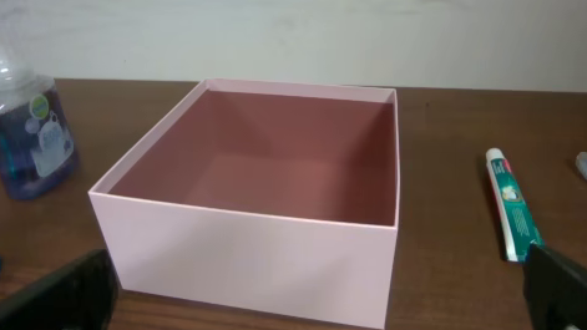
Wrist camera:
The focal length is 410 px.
To come in line with the gripper, the soap box at x=219, y=216 has to travel across the image to the right.
The soap box at x=219, y=216 is placed, relative to the bottle, to the right in this shot.
Toward the soap box at x=219, y=216, the bottle must move in the image in this vertical direction: down.
toward the soap box at x=219, y=216, the camera-relative depth direction for the bottle: closer
